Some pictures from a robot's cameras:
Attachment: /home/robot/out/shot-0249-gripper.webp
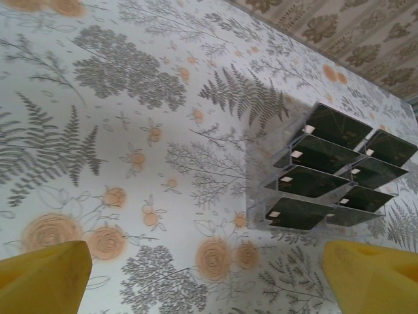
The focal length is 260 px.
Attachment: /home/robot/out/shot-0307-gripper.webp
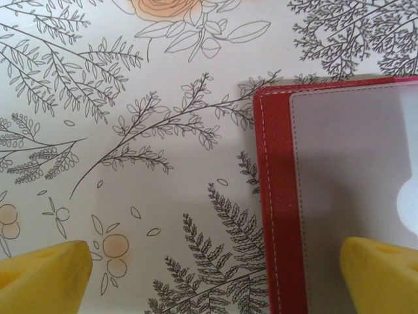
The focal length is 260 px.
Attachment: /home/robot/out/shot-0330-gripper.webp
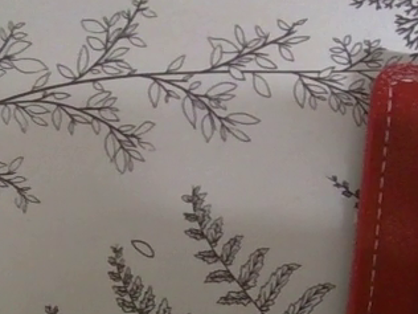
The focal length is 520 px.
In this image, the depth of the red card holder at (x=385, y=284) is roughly 9.8 centimetres.
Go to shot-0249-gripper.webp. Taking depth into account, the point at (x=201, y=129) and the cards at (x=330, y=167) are 15.7 centimetres apart.
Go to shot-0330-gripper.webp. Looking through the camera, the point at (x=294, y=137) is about 10.5 centimetres away.
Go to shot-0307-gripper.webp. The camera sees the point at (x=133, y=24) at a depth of 12.4 centimetres.
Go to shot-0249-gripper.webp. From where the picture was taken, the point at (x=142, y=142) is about 26.3 centimetres away.
